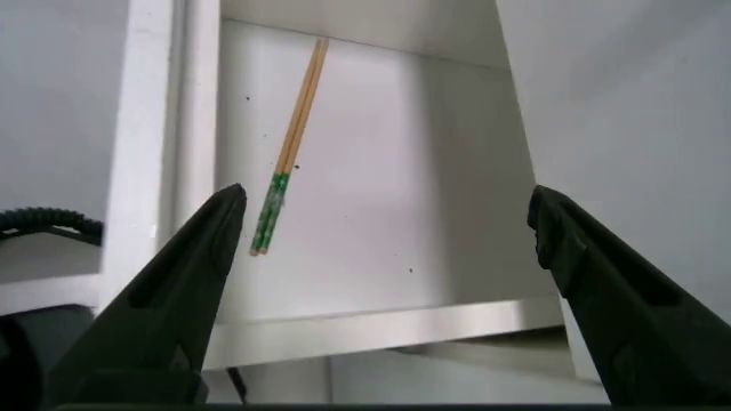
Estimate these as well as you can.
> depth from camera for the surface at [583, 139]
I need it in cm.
17.6cm.
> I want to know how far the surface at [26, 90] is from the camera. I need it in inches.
23.8in.
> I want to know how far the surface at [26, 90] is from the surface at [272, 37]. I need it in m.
0.515m.
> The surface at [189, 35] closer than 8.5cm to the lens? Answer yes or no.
No.
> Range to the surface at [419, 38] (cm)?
39.4cm.
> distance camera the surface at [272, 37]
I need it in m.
0.372m.
